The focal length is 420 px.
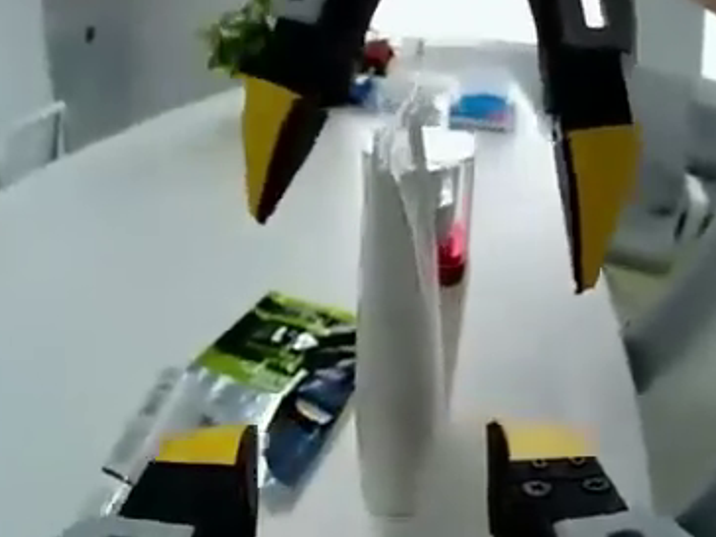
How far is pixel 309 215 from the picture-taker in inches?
18.63

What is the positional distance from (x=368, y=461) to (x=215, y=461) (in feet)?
0.210

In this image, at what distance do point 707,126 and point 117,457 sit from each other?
1861 millimetres

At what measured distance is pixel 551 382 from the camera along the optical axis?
248 millimetres

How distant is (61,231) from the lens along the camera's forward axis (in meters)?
0.482

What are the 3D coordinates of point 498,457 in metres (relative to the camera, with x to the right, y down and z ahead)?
(0.035, 0.047, 0.092)

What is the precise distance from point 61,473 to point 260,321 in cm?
18.7

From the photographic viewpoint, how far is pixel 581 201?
3.97 inches

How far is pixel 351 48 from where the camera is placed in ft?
0.418

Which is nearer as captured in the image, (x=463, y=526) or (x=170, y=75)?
(x=463, y=526)

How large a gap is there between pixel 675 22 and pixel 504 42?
1.002 m

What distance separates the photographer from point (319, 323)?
307 mm

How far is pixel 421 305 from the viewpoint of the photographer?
9.2cm

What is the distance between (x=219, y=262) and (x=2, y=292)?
282mm

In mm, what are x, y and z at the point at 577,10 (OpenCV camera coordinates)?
(61, -70, 87)

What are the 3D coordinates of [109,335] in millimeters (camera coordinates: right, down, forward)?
(-208, 58, 302)

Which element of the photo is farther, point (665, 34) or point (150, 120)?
point (665, 34)

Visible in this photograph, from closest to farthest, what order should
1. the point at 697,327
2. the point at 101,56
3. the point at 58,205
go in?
the point at 697,327 < the point at 58,205 < the point at 101,56

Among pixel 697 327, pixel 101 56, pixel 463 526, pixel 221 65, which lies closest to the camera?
pixel 463 526

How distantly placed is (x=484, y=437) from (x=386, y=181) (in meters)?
0.199

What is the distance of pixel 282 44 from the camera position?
12.5cm

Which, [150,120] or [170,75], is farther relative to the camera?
[170,75]

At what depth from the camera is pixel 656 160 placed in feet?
3.875
